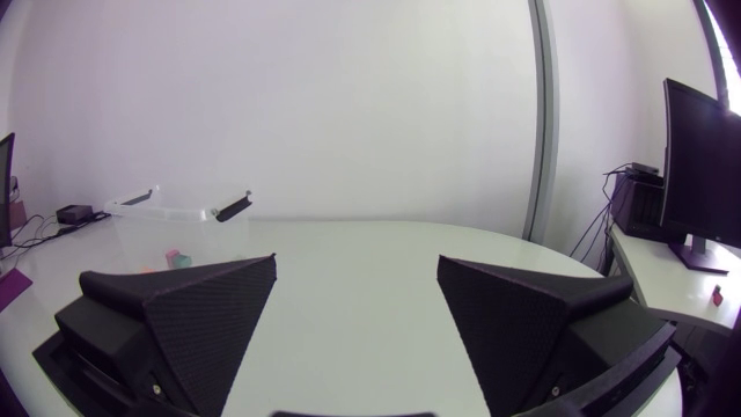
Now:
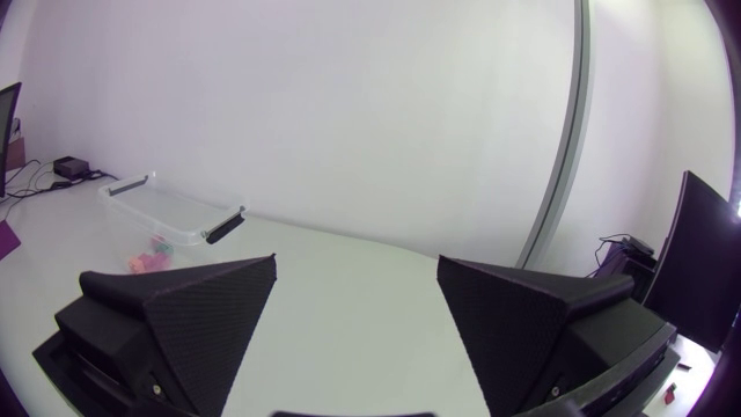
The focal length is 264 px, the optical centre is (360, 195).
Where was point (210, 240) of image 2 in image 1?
[220, 218]
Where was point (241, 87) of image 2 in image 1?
[228, 99]
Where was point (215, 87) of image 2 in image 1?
[204, 104]
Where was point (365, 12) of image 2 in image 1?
[329, 8]
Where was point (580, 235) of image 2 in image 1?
[584, 177]
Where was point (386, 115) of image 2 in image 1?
[368, 96]
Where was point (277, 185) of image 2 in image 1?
[278, 185]
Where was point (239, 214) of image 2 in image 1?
[246, 198]
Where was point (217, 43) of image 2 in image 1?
[198, 64]
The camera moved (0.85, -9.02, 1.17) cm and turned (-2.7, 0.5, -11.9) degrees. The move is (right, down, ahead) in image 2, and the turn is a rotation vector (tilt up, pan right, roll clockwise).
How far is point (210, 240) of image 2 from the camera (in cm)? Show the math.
In image 1: (220, 218)
Lens distortion: too large to triangulate
Depth by eye ~ 33.0 cm
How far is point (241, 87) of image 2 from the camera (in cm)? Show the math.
In image 1: (228, 99)
Lens distortion: too large to triangulate
Depth by eye ~ 66.9 cm
